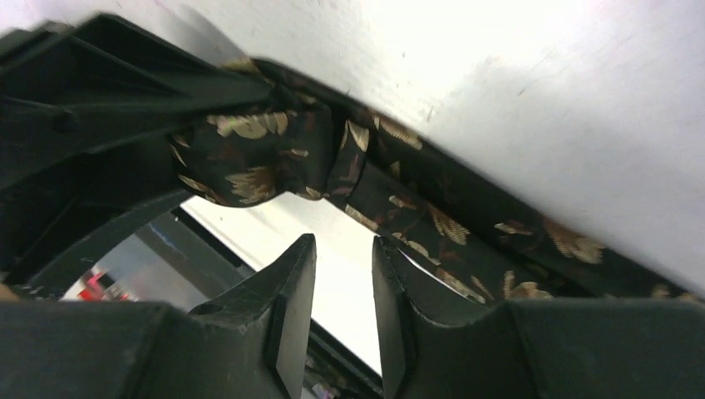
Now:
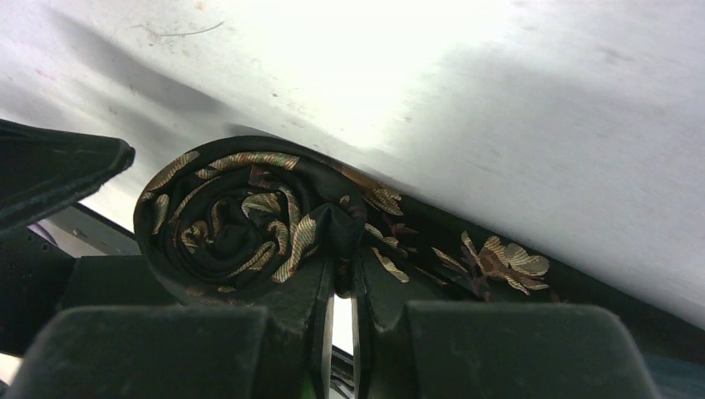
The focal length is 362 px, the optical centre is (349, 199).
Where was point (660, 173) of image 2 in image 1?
out of view
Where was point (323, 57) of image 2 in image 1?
[469, 28]
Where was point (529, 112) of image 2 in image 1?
[633, 100]
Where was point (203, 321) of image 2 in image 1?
on the gripper
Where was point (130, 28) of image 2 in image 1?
out of view
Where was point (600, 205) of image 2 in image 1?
[666, 191]
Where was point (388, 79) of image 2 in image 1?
[521, 55]
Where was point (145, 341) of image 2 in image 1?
on the gripper
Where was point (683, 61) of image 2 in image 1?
out of view
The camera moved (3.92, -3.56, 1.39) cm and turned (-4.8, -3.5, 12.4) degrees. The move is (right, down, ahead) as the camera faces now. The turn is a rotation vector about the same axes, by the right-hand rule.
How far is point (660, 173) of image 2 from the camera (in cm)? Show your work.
In image 1: out of view, so can't triangulate
Depth by eye: about 7.9 cm
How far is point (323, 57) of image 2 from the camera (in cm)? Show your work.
In image 1: (469, 28)
Lens distortion: small
Corrected for the turn = (469, 28) rotated by (4.8, 3.5, -12.4) degrees = (454, -41)
Shift in x = 454 - 323 = 131 px
Pixels from centre = 454 - 349 = 105 px
Depth = (focal length * move right - pixels from centre * move ahead) / shift = (362 * 3.92 - 105 * 1.39) / 131 = (1419.04 - 145.95) / 131 = 1273.09 / 131 = 9.7 cm
